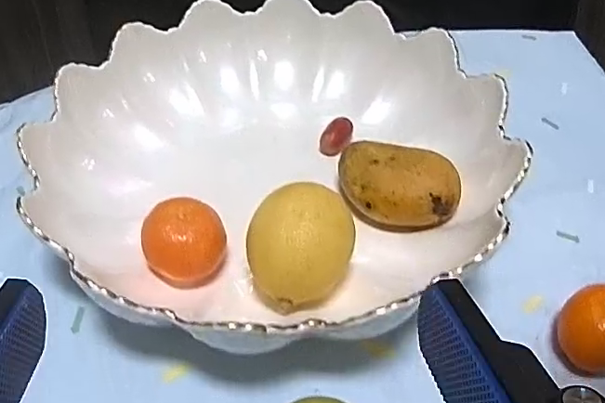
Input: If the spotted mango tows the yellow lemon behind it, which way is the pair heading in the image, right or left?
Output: right
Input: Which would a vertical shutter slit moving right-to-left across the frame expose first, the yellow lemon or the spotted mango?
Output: the spotted mango
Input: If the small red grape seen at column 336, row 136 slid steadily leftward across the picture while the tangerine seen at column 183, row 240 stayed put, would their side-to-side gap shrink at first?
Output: yes
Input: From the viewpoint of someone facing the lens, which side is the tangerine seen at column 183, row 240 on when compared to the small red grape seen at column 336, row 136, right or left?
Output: right
